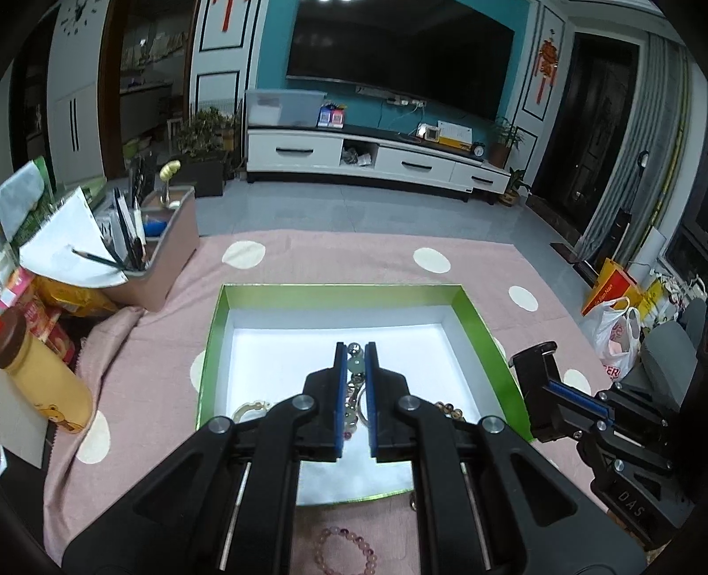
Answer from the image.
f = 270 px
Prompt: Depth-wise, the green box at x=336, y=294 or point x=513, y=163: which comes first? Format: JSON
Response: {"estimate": "green box at x=336, y=294"}

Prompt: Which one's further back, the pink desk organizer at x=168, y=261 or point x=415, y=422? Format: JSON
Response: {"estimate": "pink desk organizer at x=168, y=261"}

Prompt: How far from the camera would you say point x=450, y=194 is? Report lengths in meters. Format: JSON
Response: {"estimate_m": 2.004}

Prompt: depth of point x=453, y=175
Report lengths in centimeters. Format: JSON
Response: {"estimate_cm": 184.9}

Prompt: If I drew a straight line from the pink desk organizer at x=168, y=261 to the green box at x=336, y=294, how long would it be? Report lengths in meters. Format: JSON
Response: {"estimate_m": 0.238}

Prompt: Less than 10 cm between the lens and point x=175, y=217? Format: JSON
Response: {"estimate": false}

